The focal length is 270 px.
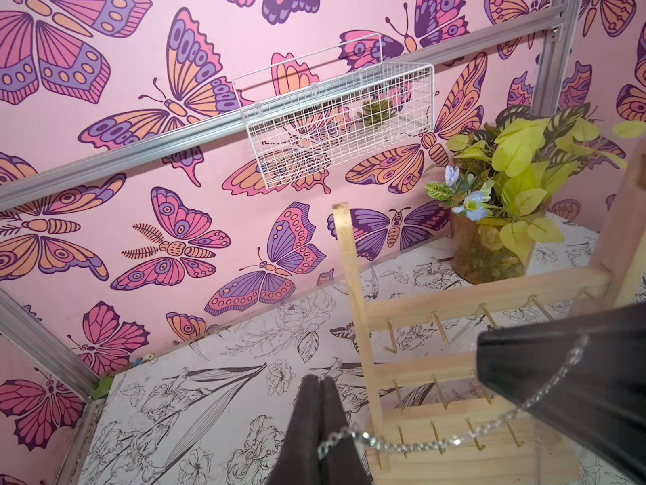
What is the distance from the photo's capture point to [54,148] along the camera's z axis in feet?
1.35

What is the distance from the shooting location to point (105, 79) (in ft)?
1.30

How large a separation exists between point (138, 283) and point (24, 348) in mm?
224

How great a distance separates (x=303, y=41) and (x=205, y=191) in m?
0.31

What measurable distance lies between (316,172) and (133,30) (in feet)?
1.17

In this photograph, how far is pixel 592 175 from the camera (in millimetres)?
620

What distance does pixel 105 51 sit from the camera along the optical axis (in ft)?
1.26

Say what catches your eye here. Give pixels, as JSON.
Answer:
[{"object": "necklace", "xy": [408, 448]}]

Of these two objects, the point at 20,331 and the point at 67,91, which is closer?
the point at 67,91

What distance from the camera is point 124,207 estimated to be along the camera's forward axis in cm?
48.4

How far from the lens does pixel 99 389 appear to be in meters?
0.60

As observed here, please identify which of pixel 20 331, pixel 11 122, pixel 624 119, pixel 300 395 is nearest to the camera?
pixel 300 395

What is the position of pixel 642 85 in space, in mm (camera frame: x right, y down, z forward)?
(584, -269, 498)

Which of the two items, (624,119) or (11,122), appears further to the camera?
(624,119)

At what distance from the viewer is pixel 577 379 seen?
0.07 meters

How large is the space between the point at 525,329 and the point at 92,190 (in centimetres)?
59.6

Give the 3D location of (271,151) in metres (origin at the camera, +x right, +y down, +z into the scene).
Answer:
(-0.100, -0.164, 0.520)

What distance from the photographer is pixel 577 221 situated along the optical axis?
0.68 metres
